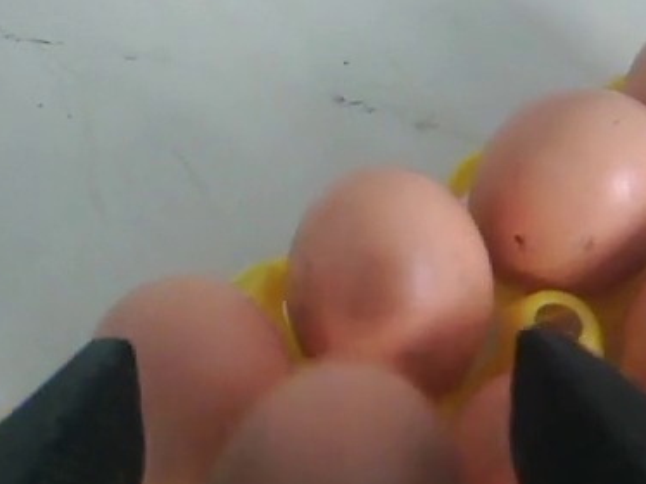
Q: how much the gripper must go left-right, up-down and front-back for touching the smooth oval brown egg at (391,273)?
A: Right 0.013 m, up 0.000 m and forward 0.036 m.
